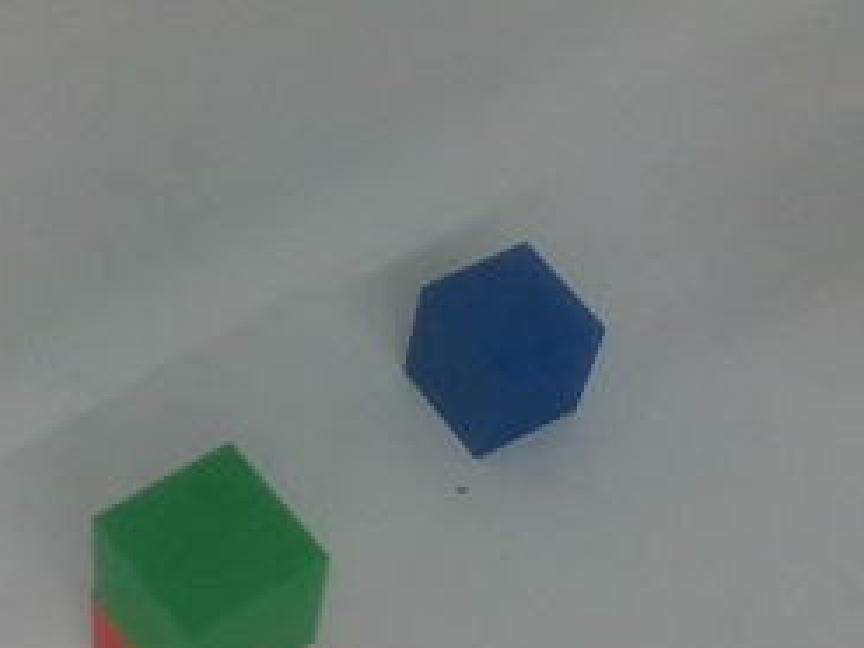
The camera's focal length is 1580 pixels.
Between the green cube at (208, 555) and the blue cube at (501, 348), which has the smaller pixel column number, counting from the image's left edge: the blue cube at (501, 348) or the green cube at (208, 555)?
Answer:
the green cube
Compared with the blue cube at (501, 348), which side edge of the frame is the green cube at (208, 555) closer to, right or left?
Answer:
left
